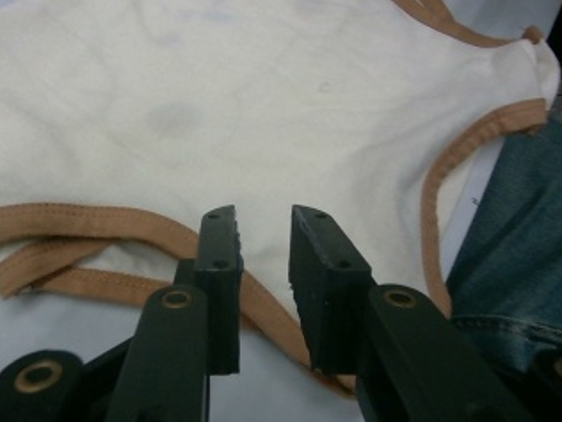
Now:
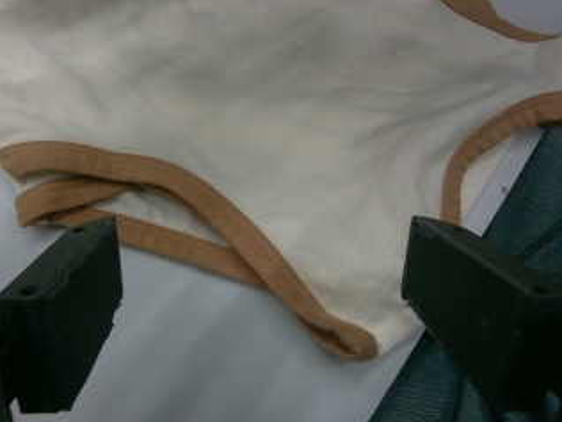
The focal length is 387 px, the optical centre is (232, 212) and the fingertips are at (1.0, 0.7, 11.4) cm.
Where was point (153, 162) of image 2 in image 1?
[134, 214]
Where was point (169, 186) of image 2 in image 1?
[154, 238]
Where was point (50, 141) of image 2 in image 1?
[23, 204]
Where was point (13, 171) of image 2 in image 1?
out of view
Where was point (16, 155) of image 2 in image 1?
out of view
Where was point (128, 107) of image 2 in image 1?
[100, 153]
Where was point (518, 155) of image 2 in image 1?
[485, 164]
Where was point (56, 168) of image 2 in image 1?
[33, 233]
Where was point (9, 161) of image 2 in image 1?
out of view
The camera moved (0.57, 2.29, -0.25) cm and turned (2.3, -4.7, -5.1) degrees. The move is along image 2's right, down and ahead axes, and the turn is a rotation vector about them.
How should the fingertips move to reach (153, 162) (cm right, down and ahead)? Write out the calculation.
Same point in image 1: (134, 214)
Lens distortion: small
Corrected for the turn = (134, 214) rotated by (-2.3, 4.7, 5.1) degrees = (167, 222)
Parallax in y = 222 - 162 = 60 px
Pixels from centre = 222 - 212 = 10 px
Depth = (focal length * move down - pixels from centre * move ahead) / parallax = (387 * 2.29 - 10 * (-0.25)) / 60 = (886.23 - (-2.5)) / 60 = 888.73 / 60 = 14.8 cm
Right of the camera = (x - centre x) * depth / focal length = (153 - 232) * 14.8 / 387 = -3.0 cm
Down from the camera = (y - centre y) * depth / focal length = (162 - 212) * 14.8 / 387 = -1.9 cm
Offset = (right, down, depth) - fingertips = (-3.0, -1.9, 14.8) - (1.0, 0.7, 11.4) = (-4.0, -2.6, 3.4) cm
Between the fingers? no
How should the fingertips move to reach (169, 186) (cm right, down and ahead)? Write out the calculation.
Same point in image 1: (154, 238)
Lens distortion: small
Corrected for the turn = (154, 238) rotated by (-2.3, 4.7, 5.1) degrees = (184, 248)
Parallax in y = 248 - 186 = 62 px
Pixels from centre = 248 - 212 = 36 px
Depth = (focal length * move down - pixels from centre * move ahead) / parallax = (387 * 2.29 - 36 * (-0.25)) / 62 = (886.23 - (-9)) / 62 = 895.23 / 62 = 14.4 cm
Right of the camera = (x - centre x) * depth / focal length = (169 - 232) * 14.4 / 387 = -2.3 cm
Down from the camera = (y - centre y) * depth / focal length = (186 - 212) * 14.4 / 387 = -1.0 cm
Offset = (right, down, depth) - fingertips = (-2.3, -1.0, 14.4) - (1.0, 0.7, 11.4) = (-3.3, -1.7, 3.0) cm
Between the fingers? no
